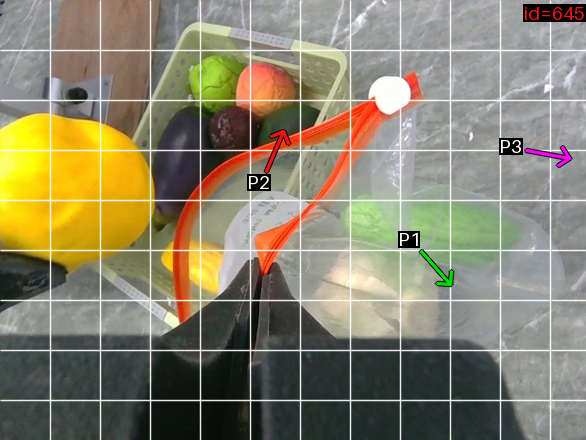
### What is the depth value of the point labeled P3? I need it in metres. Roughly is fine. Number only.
0.35

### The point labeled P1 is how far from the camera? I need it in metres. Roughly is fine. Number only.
0.34

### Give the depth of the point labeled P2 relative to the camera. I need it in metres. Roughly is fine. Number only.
0.39

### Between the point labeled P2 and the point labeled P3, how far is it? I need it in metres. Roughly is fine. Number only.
0.25

